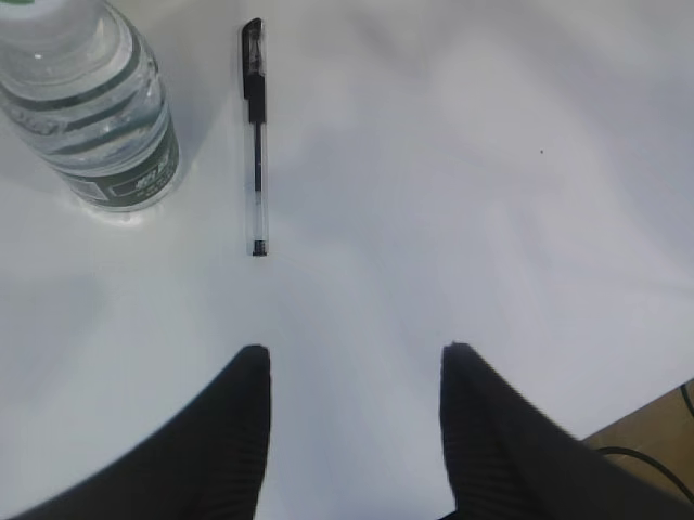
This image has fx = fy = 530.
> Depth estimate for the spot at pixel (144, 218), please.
31 cm.
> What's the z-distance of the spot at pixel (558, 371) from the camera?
35 cm.
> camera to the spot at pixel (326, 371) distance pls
32 cm.
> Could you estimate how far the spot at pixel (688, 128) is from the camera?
41 cm.
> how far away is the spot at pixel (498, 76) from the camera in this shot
38 cm.
